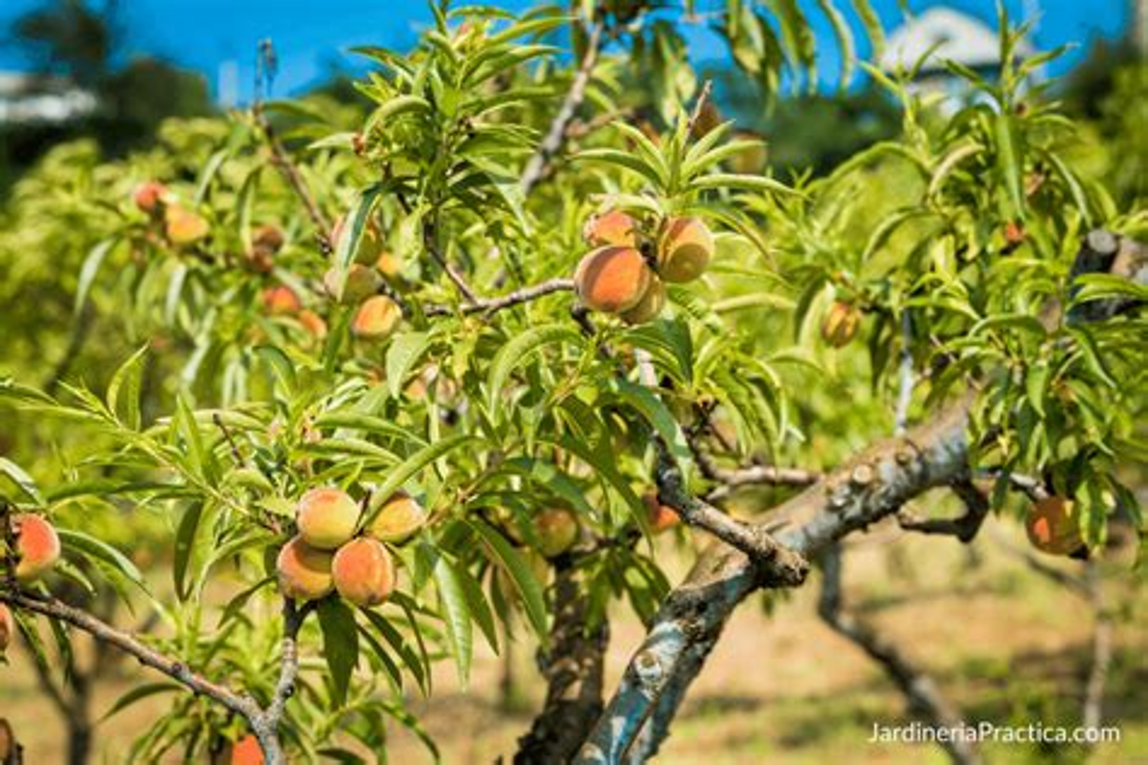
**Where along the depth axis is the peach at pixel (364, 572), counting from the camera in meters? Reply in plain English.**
Looks like 1.56 metres.

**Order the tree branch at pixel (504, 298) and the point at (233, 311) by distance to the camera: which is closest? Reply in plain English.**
Closer: the tree branch at pixel (504, 298)

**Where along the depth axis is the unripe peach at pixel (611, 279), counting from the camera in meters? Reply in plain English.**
About 1.57 metres.

